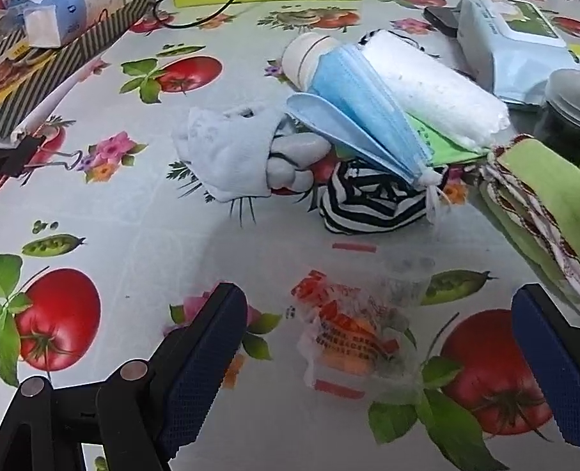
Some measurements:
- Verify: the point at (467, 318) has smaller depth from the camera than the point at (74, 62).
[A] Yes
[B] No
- [A]
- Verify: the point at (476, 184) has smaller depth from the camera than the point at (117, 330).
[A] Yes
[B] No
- [B]
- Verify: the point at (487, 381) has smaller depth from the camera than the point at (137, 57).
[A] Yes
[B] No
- [A]
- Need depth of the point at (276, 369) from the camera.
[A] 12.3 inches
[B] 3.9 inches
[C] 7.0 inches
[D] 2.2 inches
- [C]
